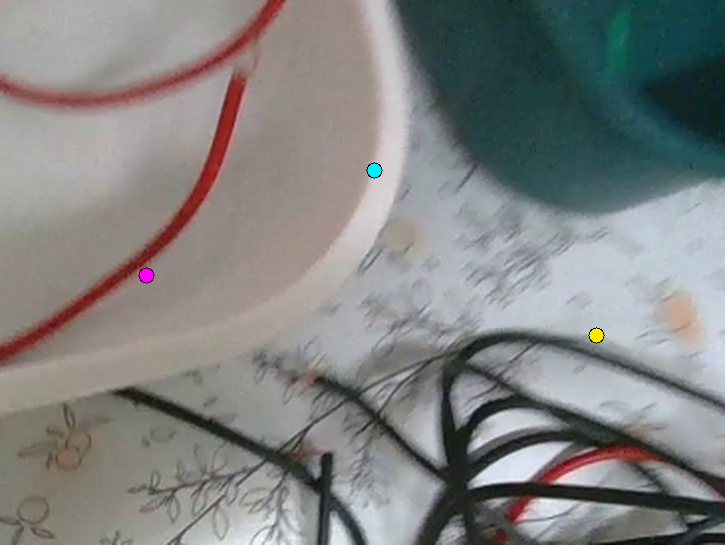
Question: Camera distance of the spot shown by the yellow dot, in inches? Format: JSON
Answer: {"result_in": 8.7}

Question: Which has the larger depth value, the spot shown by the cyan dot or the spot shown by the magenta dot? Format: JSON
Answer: {"result": "spot shown by the magenta dot"}

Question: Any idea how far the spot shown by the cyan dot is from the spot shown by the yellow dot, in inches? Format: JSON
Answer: {"result_in": 4.6}

